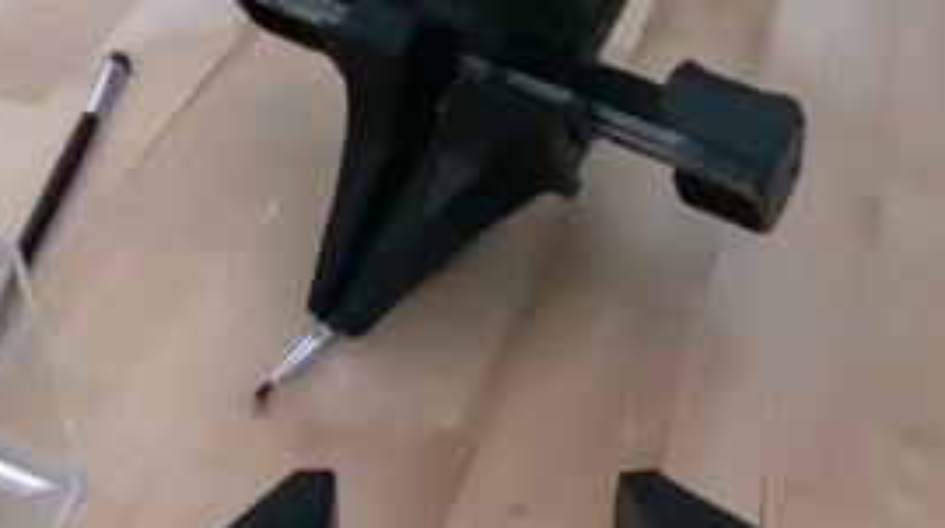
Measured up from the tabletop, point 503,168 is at 37 millimeters.
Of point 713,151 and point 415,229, point 713,151 is higher.
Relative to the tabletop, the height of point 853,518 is 0 millimeters.
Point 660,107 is 59 millimeters above the tabletop.
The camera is 236 millimeters above the tabletop.
